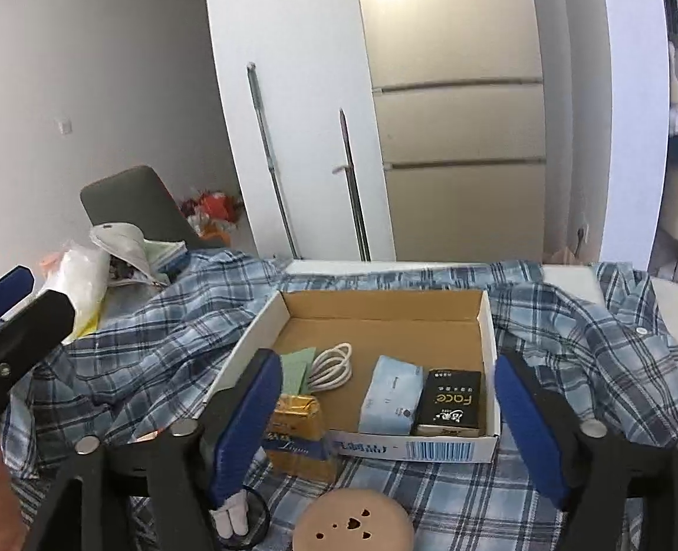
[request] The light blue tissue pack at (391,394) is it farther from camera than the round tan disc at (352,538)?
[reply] yes
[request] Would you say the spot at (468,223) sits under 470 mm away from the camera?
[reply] no
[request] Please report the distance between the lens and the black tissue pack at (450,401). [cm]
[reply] About 26.8 cm from the camera.
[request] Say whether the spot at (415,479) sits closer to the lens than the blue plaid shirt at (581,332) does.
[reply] yes
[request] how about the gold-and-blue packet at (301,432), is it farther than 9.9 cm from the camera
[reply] yes
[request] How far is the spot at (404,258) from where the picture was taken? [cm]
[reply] 126.9 cm or so.
